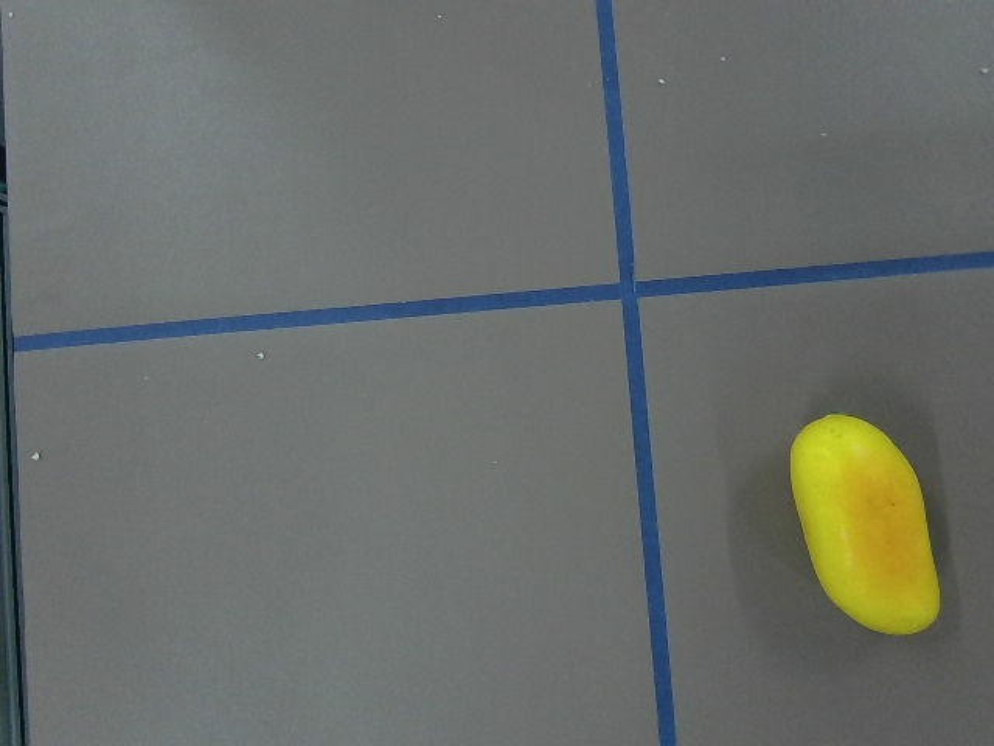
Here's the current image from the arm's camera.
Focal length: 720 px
length estimate for the mango (meters) ... 0.11
the mango depth value (meters) ... 0.36
